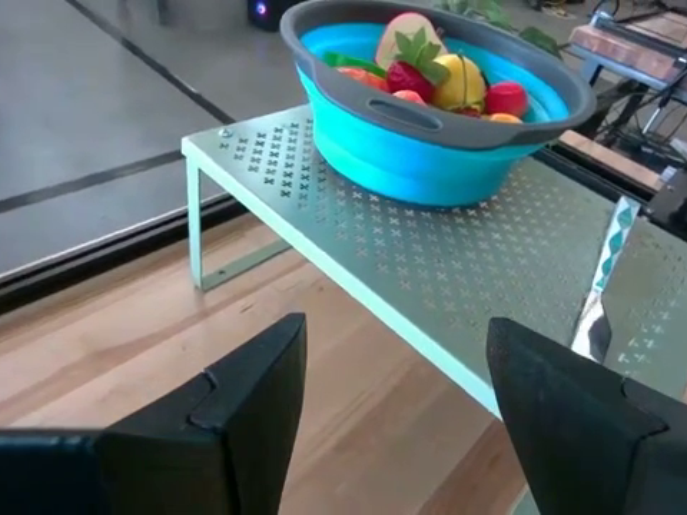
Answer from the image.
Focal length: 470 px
Input: in the photo, which way should the gripper shift sideways to get out of the way of the bowl at (422, 136)?
Output: left
Input: Horizontally in the frame, is the red strawberry at (402, 76) to the right or left of the hand?
Output: right
Input: If the camera-carrying gripper advances 40 centimeters, do the fingertips travel past the point even with the red strawberry at (402, 76)? Yes or no?
Output: yes
